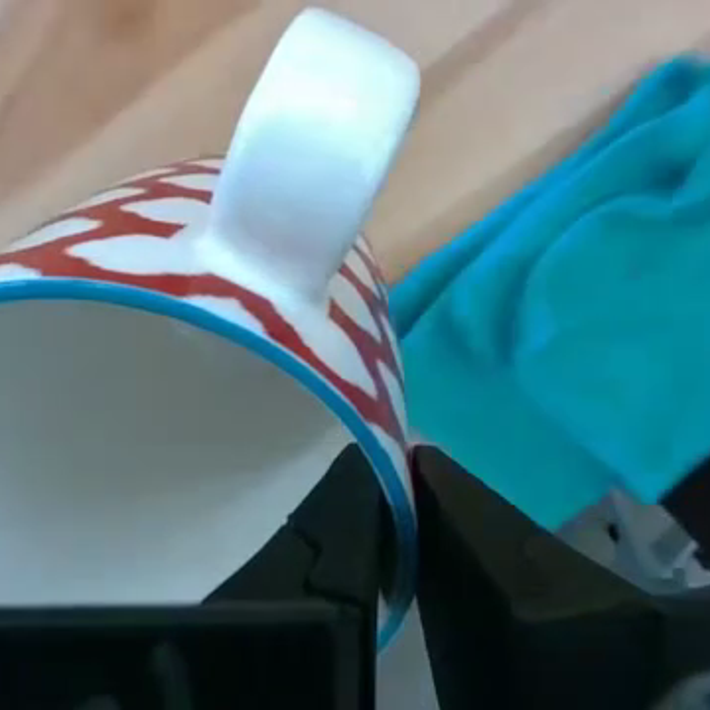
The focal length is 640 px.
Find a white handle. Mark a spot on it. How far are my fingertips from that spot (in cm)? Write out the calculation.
Where the fingertips would meet: at (390, 473), depth ~ 11.0 cm
White handle: at (328, 115), depth ~ 8.1 cm
Ahead = object depth - fingertip depth = 8.1 - 11.0 = -2.9 cm
Right of the fingertips ~ -1.0 cm
Down from the fingertips ~ -5.0 cm
Straight-line distance = sqrt(ahead**2 + right**2 + down**2) = sqrt((-2.9)**2 + (-1.0)**2 + (-5.0)**2) = 5.9 cm
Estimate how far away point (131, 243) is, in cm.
8.5
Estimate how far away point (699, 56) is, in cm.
22.0
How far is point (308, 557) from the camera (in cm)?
6.7
